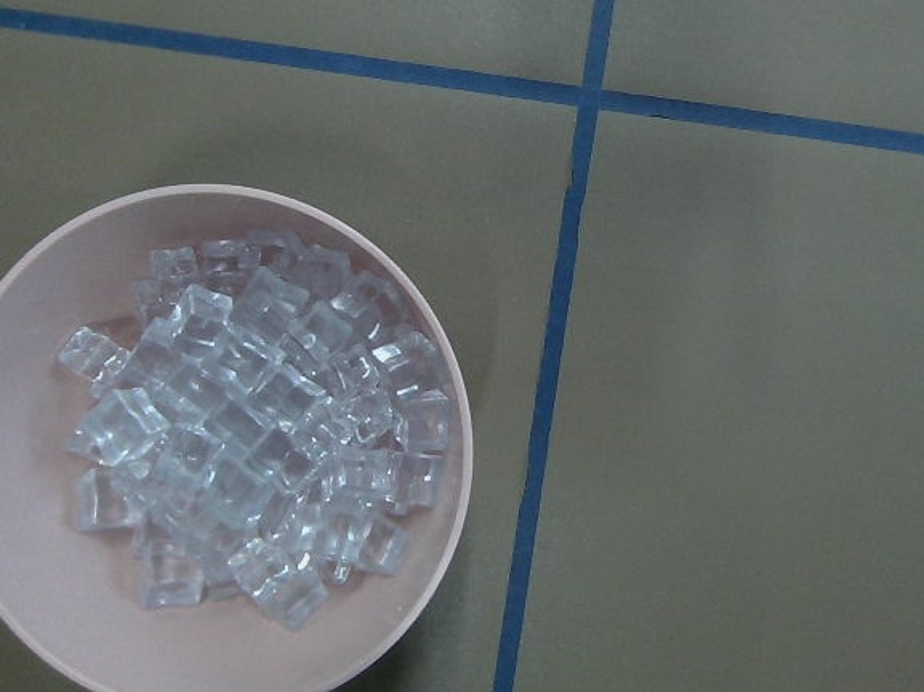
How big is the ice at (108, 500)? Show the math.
Real size ≈ 2.6 cm
Edges: (108, 470), (108, 529)
Size in the image = 529 − 470 = 59 px
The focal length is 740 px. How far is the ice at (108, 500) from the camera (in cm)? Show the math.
Distance = focal length × real size ÷ size in the image = 740 × 2.6 ÷ 59 = 32.6 cm
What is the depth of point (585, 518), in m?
0.373
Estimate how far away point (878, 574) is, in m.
0.372
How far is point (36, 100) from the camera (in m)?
0.376
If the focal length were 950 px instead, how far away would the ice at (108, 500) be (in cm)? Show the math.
Distance = focal length × real size ÷ size in the image = 950 × 2.6 ÷ 59 = 41.9 cm
